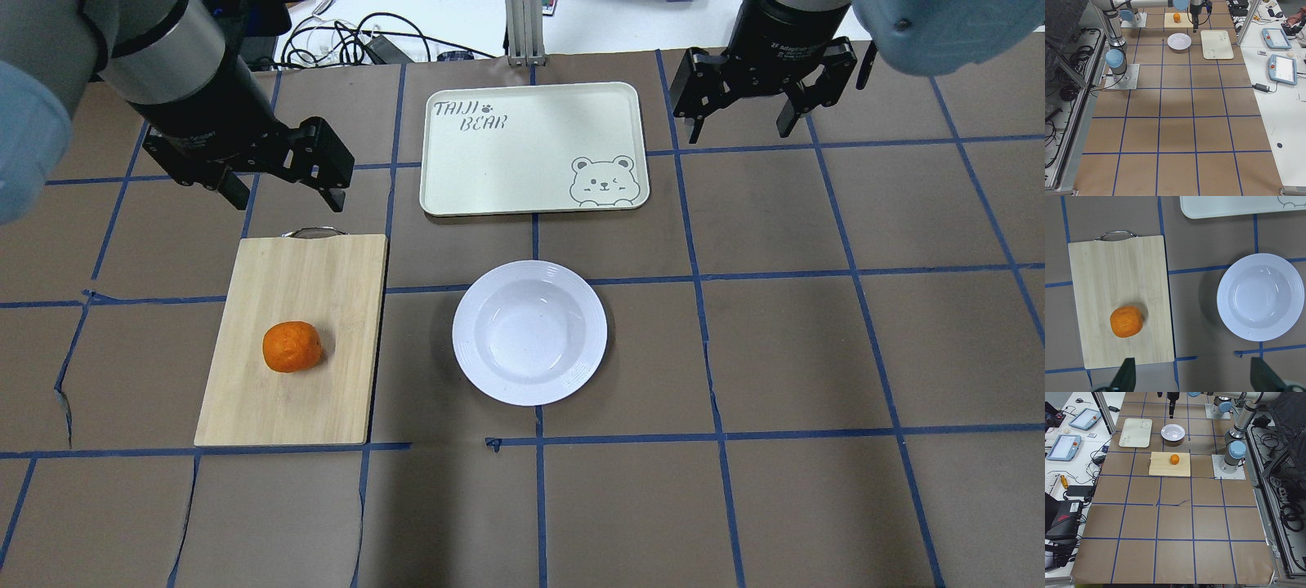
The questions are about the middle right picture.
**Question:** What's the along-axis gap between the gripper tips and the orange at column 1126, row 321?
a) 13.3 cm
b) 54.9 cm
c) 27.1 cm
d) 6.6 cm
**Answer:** c

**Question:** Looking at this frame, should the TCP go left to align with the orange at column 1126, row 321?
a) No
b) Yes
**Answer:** b

